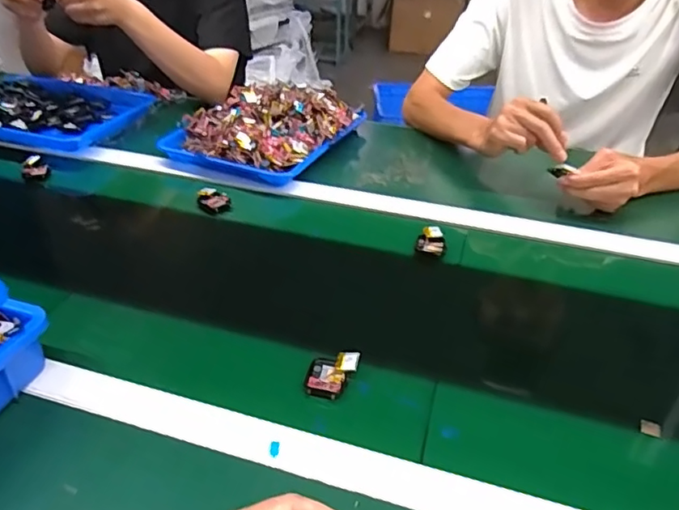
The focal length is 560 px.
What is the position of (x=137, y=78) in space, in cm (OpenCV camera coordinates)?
(-37.9, -32.8, 104.9)

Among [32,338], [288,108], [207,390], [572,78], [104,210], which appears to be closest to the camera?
[32,338]

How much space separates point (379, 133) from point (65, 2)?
538 millimetres

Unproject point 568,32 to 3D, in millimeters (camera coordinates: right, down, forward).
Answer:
(370, -358, 946)

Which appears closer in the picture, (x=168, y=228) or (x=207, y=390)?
(x=207, y=390)

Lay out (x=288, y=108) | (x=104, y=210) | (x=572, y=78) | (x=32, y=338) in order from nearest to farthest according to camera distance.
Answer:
(x=32, y=338) → (x=288, y=108) → (x=572, y=78) → (x=104, y=210)

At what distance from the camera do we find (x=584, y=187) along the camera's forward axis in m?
0.76

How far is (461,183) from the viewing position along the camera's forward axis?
0.89 meters

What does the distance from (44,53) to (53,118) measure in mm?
235

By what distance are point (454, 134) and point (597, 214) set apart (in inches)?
9.58

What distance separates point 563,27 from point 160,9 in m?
0.75

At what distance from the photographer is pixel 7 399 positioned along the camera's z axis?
0.46 meters

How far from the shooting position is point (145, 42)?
3.092 feet

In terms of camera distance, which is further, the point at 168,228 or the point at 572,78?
the point at 168,228

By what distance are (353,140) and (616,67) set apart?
441 mm

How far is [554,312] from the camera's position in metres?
1.12

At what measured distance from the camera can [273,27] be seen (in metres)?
1.66

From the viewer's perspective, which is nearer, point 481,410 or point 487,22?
point 481,410

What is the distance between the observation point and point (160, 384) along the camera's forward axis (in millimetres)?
560

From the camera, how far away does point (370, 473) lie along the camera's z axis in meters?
0.44

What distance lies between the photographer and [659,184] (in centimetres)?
81.9

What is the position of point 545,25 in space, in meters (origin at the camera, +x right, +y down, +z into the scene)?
(0.337, -0.374, 0.955)

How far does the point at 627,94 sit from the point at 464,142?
0.32 metres
